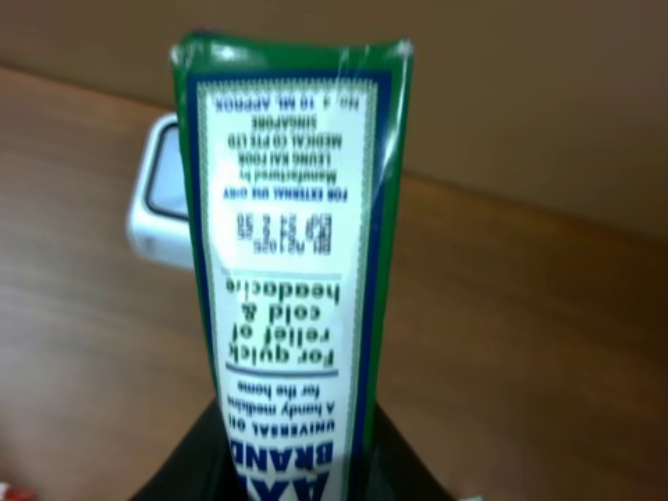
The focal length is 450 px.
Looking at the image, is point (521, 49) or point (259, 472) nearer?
point (259, 472)

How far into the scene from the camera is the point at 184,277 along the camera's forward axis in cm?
42.4

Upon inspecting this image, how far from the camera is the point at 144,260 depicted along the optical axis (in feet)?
1.389

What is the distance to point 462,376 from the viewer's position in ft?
1.427

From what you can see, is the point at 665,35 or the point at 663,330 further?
the point at 663,330

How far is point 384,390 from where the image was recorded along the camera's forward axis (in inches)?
16.46

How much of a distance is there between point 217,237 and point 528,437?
44.6cm

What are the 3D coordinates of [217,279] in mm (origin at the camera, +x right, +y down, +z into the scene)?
(-16, 4, 63)

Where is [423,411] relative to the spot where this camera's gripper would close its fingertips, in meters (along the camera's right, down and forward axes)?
(0.089, 0.112, 0.323)

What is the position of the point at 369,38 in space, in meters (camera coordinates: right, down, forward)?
(0.027, -0.167, 0.356)

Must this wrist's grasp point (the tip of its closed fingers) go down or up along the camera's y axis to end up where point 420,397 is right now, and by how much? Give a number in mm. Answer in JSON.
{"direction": "down", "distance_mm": 100}

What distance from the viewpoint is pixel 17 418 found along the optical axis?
358 millimetres

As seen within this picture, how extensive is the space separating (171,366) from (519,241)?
1.233 feet

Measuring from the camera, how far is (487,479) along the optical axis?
0.406 m

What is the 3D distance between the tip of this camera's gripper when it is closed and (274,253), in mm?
48

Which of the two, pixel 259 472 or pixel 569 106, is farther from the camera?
pixel 569 106

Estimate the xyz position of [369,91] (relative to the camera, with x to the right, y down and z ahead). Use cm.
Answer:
(0.4, -2.0, 5.8)

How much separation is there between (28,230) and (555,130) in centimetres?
49.8

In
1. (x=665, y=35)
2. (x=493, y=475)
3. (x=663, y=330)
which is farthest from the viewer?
(x=663, y=330)

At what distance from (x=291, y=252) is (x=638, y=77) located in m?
0.381

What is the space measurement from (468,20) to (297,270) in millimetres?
327

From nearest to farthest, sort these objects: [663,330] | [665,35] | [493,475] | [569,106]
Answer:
1. [665,35]
2. [569,106]
3. [493,475]
4. [663,330]

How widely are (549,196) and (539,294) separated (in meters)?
0.107

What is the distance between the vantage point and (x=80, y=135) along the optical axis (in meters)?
0.460

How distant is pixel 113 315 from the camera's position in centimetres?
40.1

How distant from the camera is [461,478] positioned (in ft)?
1.320

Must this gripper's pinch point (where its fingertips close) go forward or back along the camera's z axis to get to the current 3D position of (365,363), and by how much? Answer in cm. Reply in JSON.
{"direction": "back", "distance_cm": 2.8}
